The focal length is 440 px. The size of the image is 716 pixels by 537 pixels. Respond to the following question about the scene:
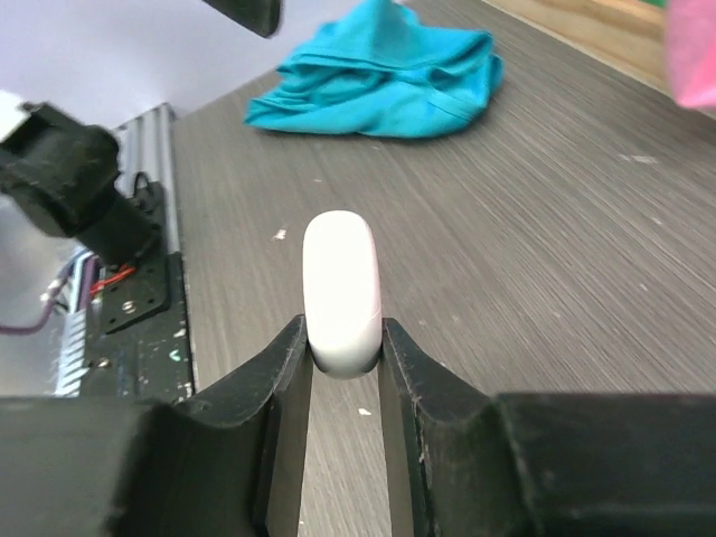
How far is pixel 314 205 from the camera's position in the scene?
1.342 ft

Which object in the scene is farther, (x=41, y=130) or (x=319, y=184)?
(x=319, y=184)

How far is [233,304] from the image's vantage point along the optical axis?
1.214ft

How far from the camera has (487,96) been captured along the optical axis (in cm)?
39.1

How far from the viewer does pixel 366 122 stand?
16.66 inches

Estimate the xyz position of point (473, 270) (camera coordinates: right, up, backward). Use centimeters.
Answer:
(8.6, 0.2, -31.2)

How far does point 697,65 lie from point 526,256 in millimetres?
142

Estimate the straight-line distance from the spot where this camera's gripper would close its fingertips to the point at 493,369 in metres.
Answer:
0.152

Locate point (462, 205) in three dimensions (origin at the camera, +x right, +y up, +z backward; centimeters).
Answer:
(8.8, 5.4, -35.0)

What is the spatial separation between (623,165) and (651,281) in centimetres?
10.4

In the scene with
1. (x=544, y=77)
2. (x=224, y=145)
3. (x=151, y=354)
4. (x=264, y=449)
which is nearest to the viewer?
(x=264, y=449)

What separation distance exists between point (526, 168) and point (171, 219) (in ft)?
1.158

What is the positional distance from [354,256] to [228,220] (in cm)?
34.5

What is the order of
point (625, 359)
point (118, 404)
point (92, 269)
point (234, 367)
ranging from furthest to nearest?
point (92, 269)
point (234, 367)
point (625, 359)
point (118, 404)

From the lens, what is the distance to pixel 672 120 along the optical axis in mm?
331

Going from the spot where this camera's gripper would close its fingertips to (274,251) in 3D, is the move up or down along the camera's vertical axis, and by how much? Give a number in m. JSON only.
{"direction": "up", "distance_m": 0.038}

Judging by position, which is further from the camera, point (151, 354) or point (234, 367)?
point (151, 354)

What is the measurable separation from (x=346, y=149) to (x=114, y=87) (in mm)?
399

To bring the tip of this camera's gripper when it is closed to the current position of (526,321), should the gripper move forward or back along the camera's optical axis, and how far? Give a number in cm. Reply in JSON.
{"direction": "forward", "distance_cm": 12.8}

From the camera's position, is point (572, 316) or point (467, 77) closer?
point (572, 316)

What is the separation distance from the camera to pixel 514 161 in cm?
36.0

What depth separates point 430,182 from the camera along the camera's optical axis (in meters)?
0.377

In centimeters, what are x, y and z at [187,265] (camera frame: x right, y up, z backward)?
(-15.7, 0.7, -41.9)

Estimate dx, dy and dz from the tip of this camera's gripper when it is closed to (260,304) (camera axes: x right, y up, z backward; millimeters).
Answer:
(-73, -8, -210)

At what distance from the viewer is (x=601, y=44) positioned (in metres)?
0.384

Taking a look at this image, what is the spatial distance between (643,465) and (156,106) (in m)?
0.743

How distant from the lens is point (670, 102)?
34.1 centimetres
